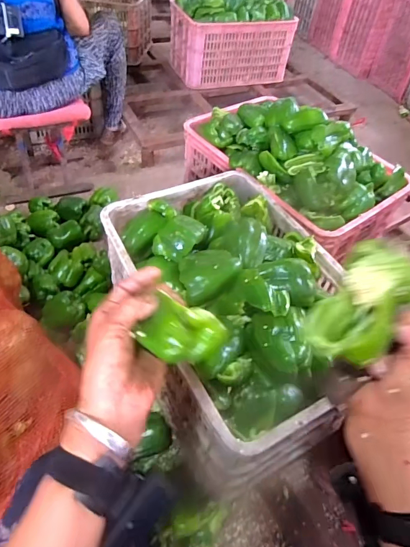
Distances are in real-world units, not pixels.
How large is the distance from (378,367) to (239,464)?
301mm

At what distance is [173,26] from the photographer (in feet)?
5.50

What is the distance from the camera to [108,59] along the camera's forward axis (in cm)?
146.2

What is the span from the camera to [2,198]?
1.45 meters

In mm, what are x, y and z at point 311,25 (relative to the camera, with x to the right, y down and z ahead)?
(645, -1497, 2244)

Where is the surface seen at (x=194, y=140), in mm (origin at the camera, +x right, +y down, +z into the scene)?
(-27, -348, 1002)

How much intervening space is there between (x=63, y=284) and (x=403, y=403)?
926 millimetres

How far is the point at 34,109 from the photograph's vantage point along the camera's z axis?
1.28m

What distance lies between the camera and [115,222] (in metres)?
0.80

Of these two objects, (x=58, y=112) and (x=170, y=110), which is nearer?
(x=58, y=112)

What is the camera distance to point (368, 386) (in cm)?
38.3

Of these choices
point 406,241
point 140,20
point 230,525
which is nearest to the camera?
point 230,525

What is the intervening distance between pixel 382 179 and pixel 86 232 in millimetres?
869

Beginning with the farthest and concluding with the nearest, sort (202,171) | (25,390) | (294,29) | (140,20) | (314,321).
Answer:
(140,20)
(294,29)
(202,171)
(25,390)
(314,321)

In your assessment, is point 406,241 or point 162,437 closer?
point 162,437

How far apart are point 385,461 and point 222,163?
74.8 cm

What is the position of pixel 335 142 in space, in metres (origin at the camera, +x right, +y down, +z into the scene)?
(0.296, -0.300, 0.875)

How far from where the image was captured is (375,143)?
1778 millimetres

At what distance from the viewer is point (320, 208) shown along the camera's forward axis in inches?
33.95

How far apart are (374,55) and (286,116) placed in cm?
138.5

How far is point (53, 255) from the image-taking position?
1190 millimetres

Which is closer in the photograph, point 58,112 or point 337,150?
point 337,150

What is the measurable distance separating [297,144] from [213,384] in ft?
1.99
